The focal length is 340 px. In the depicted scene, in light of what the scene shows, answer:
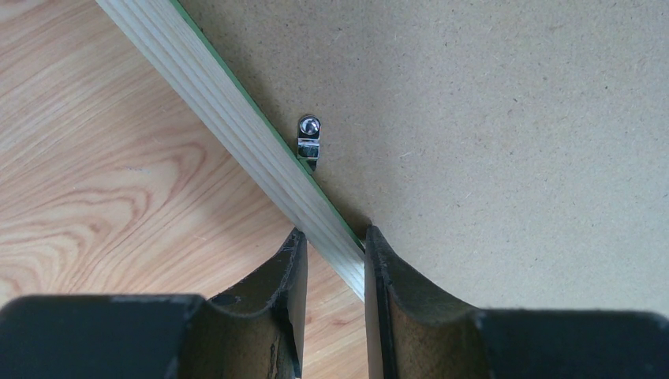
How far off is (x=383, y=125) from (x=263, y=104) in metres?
0.044

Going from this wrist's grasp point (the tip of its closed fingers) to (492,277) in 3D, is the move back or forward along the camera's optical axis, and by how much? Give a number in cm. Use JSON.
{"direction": "forward", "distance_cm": 3.5}

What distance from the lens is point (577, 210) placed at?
0.167 metres

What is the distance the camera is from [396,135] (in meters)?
0.130

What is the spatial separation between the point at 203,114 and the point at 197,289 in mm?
92

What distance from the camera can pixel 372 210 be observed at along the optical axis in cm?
14.9

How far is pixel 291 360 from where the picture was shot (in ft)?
0.264

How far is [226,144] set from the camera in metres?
0.117

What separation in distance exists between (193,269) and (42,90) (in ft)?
0.288

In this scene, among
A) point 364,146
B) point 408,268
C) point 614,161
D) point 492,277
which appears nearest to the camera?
point 408,268

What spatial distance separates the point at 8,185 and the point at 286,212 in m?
0.099

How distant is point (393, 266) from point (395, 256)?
1.0 cm

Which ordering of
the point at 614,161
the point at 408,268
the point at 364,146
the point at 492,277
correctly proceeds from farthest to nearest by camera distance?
the point at 492,277 > the point at 614,161 > the point at 364,146 > the point at 408,268

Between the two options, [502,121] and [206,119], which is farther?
[502,121]

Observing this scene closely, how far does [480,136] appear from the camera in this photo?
0.135m

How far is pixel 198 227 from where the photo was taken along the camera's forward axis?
0.145 metres

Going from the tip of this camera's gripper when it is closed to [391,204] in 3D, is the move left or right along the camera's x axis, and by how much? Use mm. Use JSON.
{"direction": "right", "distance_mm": 24}

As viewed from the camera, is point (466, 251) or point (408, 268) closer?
point (408, 268)

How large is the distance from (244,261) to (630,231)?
0.675ft

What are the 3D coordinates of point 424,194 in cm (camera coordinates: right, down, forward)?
(3.6, 0.1, 14.8)

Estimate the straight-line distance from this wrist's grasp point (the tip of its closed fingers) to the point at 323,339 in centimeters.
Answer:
8.7

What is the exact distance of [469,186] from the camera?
149 mm

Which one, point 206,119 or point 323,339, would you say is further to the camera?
point 323,339

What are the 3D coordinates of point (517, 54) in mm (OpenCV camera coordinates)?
(62, -49, 119)

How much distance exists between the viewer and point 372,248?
11.4 centimetres

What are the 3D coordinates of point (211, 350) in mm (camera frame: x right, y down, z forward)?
(-15, 18, 39)

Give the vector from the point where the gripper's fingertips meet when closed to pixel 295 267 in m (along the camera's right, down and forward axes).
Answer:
(-0.012, 0.004, -0.051)
